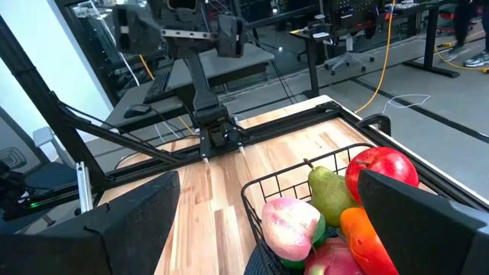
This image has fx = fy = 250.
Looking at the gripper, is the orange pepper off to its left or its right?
right
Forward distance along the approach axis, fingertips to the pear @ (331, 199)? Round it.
19 cm
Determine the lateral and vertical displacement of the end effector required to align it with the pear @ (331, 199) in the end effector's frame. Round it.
10 cm to the right and 15 cm down
